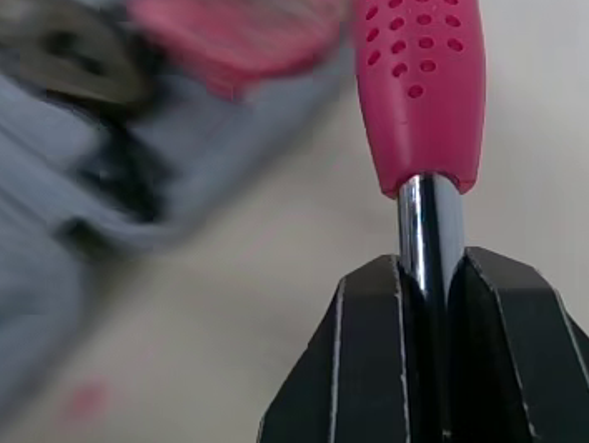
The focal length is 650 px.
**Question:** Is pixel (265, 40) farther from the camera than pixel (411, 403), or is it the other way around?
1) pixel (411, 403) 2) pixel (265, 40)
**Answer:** 2

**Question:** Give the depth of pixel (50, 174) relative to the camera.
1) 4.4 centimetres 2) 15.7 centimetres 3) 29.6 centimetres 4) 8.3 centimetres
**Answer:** 2

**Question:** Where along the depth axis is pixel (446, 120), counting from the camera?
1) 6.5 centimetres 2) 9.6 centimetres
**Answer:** 2

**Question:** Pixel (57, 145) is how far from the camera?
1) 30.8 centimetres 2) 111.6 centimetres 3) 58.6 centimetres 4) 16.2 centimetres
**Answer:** 4

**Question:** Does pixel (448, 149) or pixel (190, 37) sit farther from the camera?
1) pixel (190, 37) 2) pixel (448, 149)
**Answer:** 1

